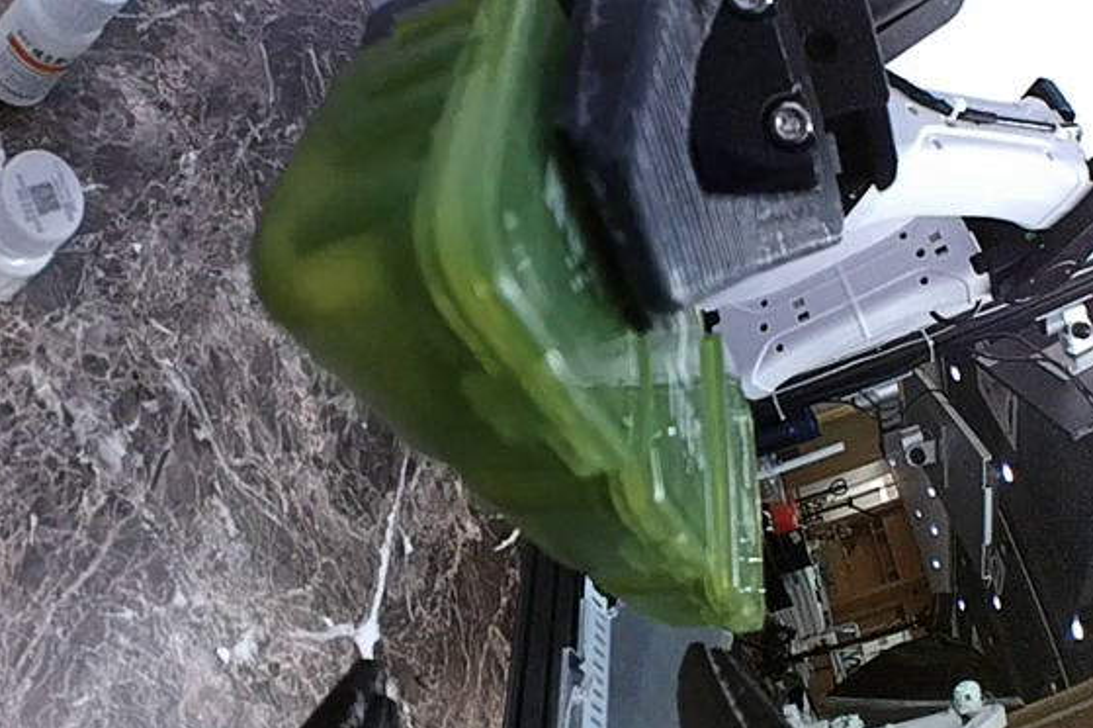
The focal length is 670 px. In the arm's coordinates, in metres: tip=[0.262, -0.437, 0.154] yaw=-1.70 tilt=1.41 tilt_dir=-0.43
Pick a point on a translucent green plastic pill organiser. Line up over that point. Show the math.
Translucent green plastic pill organiser: at (423, 257)
Where the gripper would land: (95, 707)
Offset right in the image: about -0.075 m (as if seen from straight overhead; perspective puts the point's pixel right of the landing spot)
Offset up in the image: about -0.001 m
Image right, in the arm's axes = (cos(yaw), sin(yaw)) = (cos(-1.70), sin(-1.70)) = (-0.129, -0.992)
Image up, in the arm's axes = (-sin(yaw), cos(yaw)) = (0.992, -0.129)
Move = offset right * image right + offset up * image up = -0.075 * (-0.129, -0.992) + (-0.001) * (0.992, -0.129) = (0.009, 0.075) m
New position = tip + move = (0.262, -0.437) + (0.009, 0.075) = (0.271, -0.362) m
Distance to move = sqrt(0.009^2 + 0.075^2) = 0.076 m
Lined up already (within 0.02 m)? 0.076 >= 0.02, so no
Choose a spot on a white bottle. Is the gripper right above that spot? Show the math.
White bottle: at (67, 2)
Where the gripper would land: (95, 707)
Offset right in the image: about -0.130 m
Offset up in the image: about 0.147 m
Image right, in the arm's axes = (cos(yaw), sin(yaw)) = (cos(-1.70), sin(-1.70)) = (-0.129, -0.992)
Image up, in the arm's axes = (-sin(yaw), cos(yaw)) = (0.992, -0.129)
Move = offset right * image right + offset up * image up = -0.130 * (-0.129, -0.992) + 0.147 * (0.992, -0.129) = (0.163, 0.110) m
New position = tip + move = (0.262, -0.437) + (0.163, 0.110) = (0.425, -0.327) m
Distance to move = sqrt(0.163^2 + 0.110^2) = 0.197 m
Lined up (within 0.02 m)? 0.197 >= 0.02, so no
